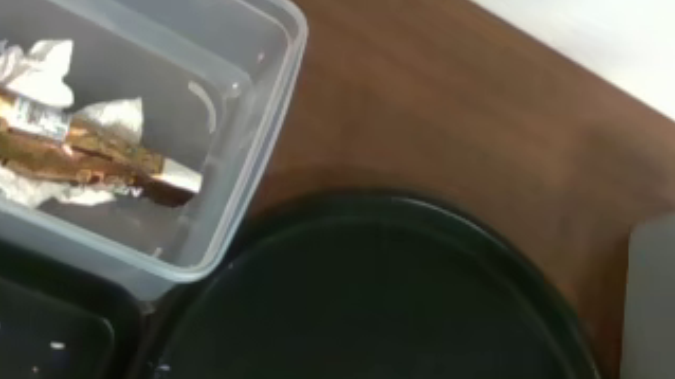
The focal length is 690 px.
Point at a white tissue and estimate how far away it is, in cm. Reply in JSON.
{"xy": [28, 73], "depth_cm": 38.1}
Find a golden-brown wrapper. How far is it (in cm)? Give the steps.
Pixel: (41, 140)
Edge pixels: (22, 175), (48, 106)
Apparent size = √((48 - 22)² + (175 - 106)²) = 74 px
True size ≈ 4.1 cm
Depth = focal length × true size / apparent size = 690 × 4.1 / 74 = 38.2 cm
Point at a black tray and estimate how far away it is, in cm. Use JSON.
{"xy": [5, 305], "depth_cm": 37.8}
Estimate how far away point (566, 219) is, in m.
0.595
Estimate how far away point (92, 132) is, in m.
0.389
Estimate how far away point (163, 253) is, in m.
0.422
